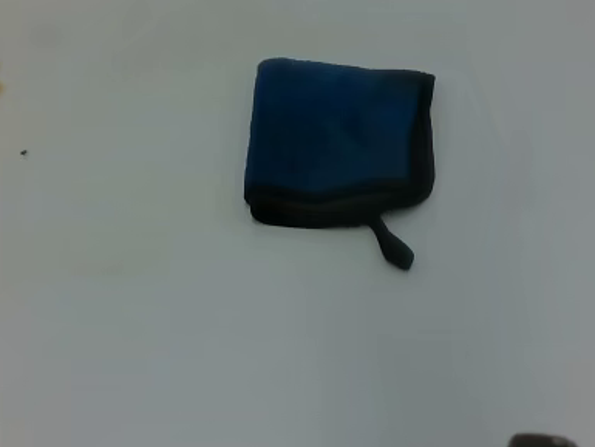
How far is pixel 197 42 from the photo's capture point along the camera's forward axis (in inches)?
25.61

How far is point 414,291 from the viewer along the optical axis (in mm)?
545

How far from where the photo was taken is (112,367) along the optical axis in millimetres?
519

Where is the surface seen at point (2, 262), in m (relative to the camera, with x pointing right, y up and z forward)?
(-0.176, -0.023, 0.555)

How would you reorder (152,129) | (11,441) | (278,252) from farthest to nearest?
(152,129), (278,252), (11,441)

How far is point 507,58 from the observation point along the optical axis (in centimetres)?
64.3

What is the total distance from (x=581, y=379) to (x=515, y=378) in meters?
0.035

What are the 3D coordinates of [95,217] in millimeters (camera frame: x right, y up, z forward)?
(-124, 4, 573)

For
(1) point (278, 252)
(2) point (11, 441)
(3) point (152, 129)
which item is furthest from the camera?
(3) point (152, 129)

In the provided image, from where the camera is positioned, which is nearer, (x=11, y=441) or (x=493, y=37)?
(x=11, y=441)

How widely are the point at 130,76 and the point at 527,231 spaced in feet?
0.914

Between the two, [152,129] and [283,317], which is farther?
[152,129]

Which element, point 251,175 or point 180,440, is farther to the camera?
point 251,175

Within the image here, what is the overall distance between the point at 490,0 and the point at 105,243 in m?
0.321

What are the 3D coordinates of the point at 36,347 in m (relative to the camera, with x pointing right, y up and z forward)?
(-0.147, -0.070, 0.525)

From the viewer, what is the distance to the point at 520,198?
58.1 centimetres

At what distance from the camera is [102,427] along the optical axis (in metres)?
0.500

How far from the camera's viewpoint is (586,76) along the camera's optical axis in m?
0.634

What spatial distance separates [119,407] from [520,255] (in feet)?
0.809

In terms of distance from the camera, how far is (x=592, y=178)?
0.589m

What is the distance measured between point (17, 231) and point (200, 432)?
17.3cm

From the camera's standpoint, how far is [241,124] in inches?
24.09

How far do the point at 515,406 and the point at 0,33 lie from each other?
16.67 inches
